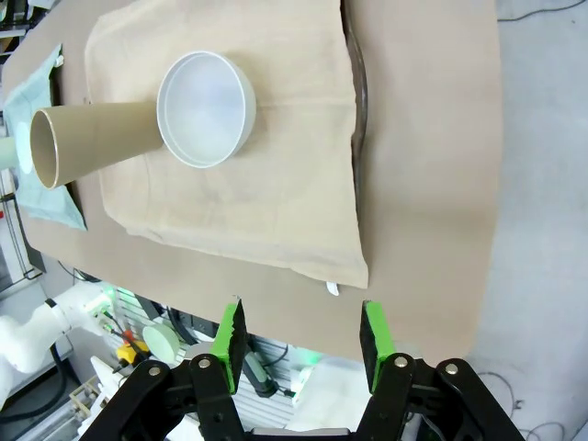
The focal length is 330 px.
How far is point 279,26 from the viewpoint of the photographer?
28.5 cm

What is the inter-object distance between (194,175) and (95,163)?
124mm

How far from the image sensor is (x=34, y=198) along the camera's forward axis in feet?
2.132

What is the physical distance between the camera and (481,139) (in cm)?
24.8

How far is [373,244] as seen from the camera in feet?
1.074

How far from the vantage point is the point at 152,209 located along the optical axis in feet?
1.432

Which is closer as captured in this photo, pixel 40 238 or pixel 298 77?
pixel 298 77

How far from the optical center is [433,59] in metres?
0.243

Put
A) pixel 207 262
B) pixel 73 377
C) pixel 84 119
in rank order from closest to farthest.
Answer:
pixel 84 119 < pixel 207 262 < pixel 73 377

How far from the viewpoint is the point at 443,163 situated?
272 millimetres

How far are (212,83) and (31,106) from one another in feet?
1.913

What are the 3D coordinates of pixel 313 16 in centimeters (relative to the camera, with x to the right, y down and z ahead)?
(1.7, -19.5, 26.7)

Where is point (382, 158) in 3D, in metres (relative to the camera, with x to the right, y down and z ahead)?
(0.080, -0.063, 0.295)

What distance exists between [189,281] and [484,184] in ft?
1.334

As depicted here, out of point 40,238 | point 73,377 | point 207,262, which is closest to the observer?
point 207,262

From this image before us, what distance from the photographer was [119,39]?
0.366 m

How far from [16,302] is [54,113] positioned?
15.004 ft

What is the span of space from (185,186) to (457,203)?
0.315 metres

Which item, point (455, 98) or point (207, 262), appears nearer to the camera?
point (455, 98)

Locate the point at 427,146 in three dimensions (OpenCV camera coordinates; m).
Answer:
(0.116, -0.071, 0.272)

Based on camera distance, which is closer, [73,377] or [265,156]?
[265,156]

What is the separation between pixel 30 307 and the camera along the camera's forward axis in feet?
10.965

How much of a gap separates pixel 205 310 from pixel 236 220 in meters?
0.189
